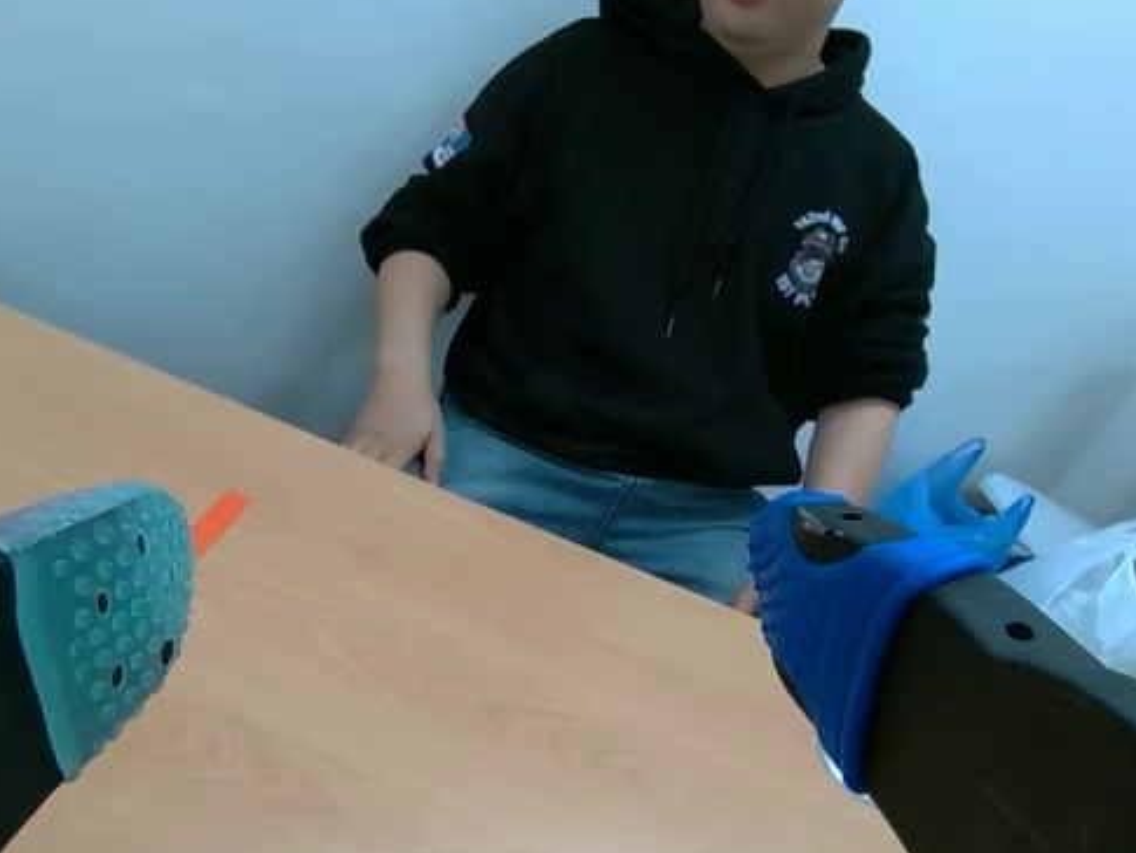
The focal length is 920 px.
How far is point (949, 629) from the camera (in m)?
0.089
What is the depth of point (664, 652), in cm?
63.6
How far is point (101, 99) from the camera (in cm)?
93.9
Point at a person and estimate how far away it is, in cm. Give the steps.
Pixel: (699, 226)
Endpoints: (456, 128), (925, 324)
Size in the image = sqrt((925 - 456)**2 + (324 - 128)**2) = 508 px
Real size ~ 51.7 cm
Distance = focal length * real size / size in the image = 920 * 51.7 / 508 = 93.6 cm
